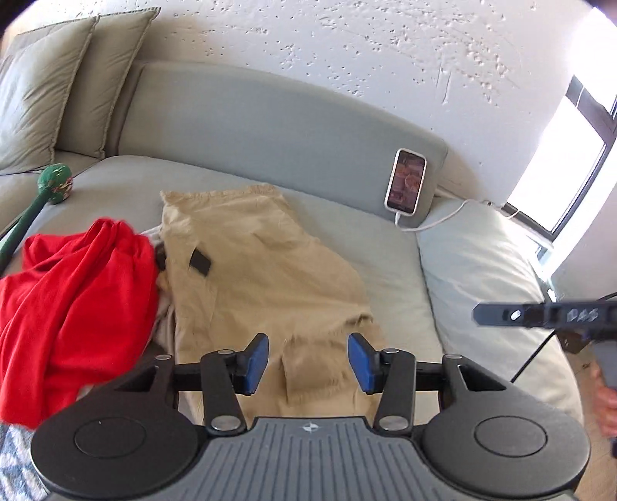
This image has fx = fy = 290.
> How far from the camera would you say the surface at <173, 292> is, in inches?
around 10.2 inches
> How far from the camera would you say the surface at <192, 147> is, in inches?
around 25.0 inches
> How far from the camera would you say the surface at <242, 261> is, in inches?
around 13.8 inches
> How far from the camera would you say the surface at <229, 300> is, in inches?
around 12.2 inches
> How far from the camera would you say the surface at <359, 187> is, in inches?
around 26.7 inches
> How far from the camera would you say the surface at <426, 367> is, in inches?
around 3.7 inches
